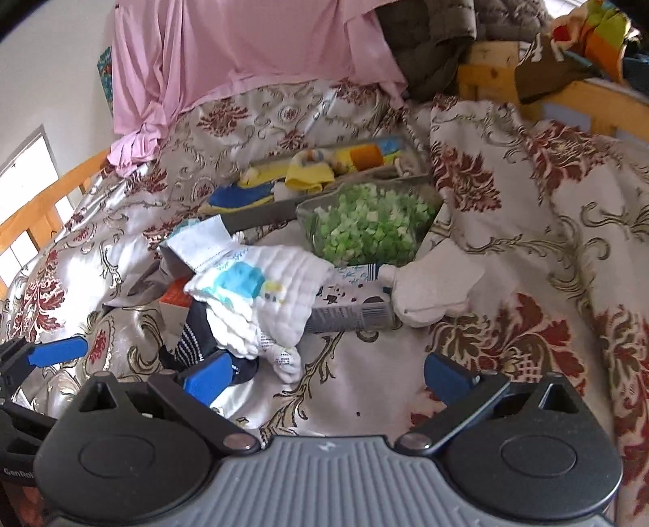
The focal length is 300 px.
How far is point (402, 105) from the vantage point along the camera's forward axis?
702mm

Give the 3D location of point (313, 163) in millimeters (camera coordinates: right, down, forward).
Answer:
(-24, -190, 458)

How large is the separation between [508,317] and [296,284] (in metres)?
0.186

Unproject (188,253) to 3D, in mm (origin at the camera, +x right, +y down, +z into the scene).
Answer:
(-132, -27, 260)

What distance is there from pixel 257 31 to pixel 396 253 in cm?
109.0

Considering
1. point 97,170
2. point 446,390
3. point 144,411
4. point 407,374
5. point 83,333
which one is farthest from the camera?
point 97,170

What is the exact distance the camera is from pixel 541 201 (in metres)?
0.301

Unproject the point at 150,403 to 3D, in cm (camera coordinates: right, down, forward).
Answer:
(-5.4, 3.7, 7.4)

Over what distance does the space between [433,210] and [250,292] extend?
0.216m

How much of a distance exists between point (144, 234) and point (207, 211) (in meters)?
0.114

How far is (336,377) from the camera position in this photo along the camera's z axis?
0.235 meters

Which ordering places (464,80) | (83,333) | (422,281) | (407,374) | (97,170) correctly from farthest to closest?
1. (97,170)
2. (464,80)
3. (83,333)
4. (422,281)
5. (407,374)

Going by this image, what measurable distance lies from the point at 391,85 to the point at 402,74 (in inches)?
2.24

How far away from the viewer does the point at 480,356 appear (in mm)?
215

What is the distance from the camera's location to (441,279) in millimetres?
248

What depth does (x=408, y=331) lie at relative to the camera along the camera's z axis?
0.827 feet

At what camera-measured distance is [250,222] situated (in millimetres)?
440

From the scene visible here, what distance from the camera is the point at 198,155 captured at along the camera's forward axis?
2.144 ft

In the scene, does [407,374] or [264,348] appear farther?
[264,348]

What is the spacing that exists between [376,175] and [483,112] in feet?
1.003

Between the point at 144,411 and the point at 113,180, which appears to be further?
the point at 113,180

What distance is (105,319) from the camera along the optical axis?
0.953 feet

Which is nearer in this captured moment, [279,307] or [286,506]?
[286,506]
